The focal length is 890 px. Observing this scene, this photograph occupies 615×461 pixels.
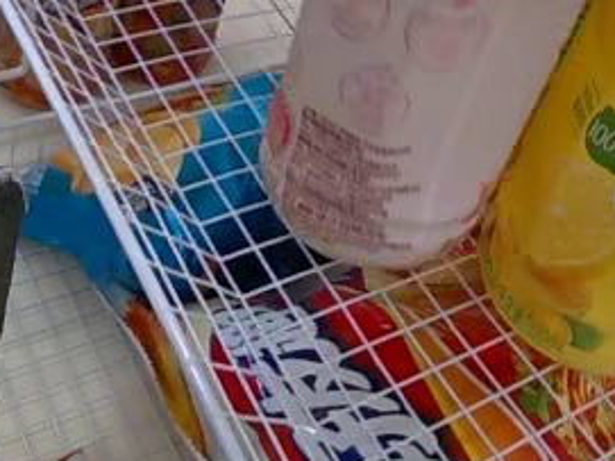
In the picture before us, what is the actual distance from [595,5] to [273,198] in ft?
0.317

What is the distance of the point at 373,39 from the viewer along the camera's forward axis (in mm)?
188

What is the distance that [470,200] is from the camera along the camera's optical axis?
22.3 centimetres

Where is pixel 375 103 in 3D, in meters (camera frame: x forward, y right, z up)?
(0.198, 0.015, 0.029)

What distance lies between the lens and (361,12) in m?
0.185

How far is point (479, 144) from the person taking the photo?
8.06 inches

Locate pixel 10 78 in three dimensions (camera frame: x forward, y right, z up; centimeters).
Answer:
(43.0, -14.8, 7.5)

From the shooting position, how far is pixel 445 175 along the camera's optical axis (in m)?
0.211

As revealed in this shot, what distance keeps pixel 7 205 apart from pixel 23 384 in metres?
0.285

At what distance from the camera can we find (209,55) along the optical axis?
494mm

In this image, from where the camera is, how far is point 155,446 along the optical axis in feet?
1.190

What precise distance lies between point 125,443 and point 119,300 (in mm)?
59

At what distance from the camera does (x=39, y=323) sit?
0.381 meters

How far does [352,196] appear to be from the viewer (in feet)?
0.720

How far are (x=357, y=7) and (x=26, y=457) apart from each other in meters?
0.241

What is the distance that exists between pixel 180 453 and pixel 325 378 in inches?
3.23

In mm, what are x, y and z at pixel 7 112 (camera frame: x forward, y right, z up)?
(443, -153, 60)
